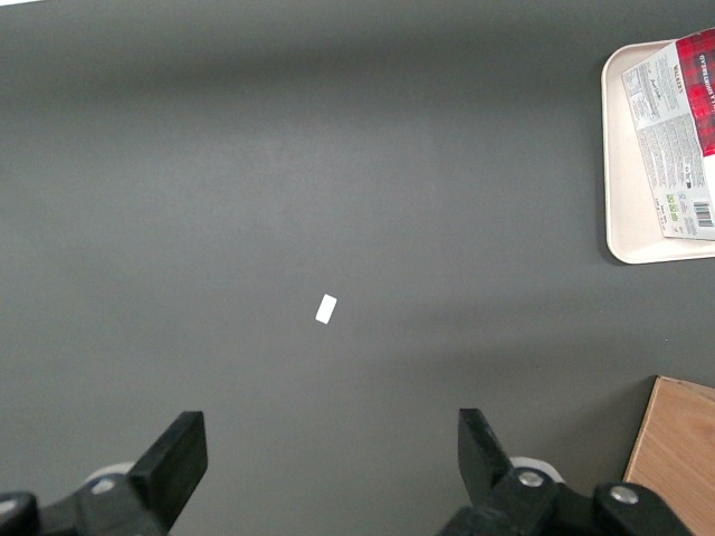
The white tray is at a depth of 54 centimeters.
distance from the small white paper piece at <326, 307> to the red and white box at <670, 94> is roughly 45 centimeters
